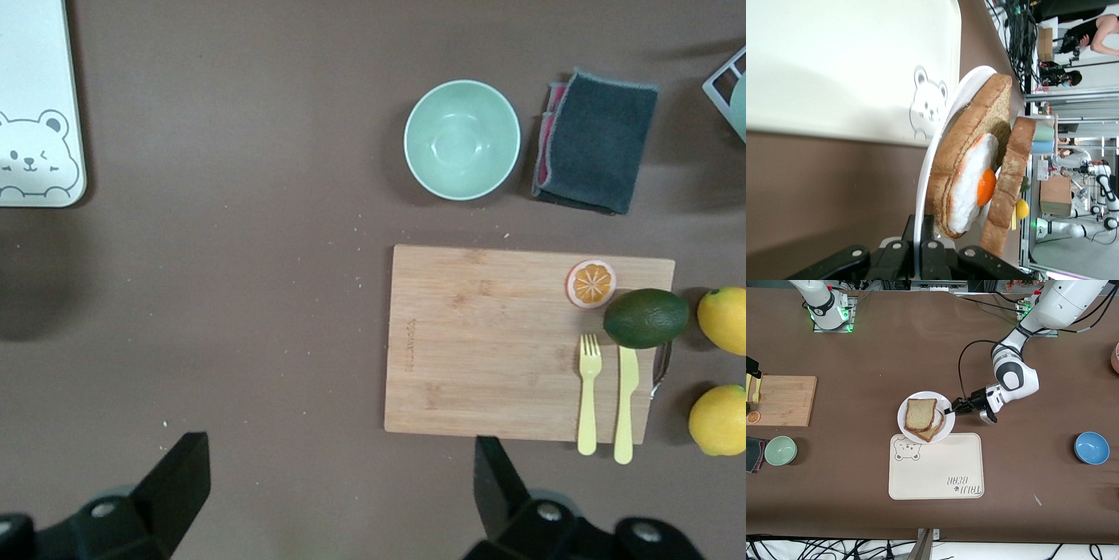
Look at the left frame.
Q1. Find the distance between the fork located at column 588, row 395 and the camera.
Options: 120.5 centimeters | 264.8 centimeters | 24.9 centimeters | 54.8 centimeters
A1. 54.8 centimeters

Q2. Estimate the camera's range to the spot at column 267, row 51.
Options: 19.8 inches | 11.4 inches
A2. 19.8 inches

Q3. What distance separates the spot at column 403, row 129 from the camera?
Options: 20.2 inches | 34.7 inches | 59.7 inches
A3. 20.2 inches

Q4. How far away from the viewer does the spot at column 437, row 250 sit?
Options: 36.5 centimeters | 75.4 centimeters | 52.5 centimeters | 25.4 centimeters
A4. 52.5 centimeters

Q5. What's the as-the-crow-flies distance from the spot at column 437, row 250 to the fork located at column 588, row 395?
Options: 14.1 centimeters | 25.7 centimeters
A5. 25.7 centimeters

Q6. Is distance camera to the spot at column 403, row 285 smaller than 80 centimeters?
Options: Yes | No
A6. Yes

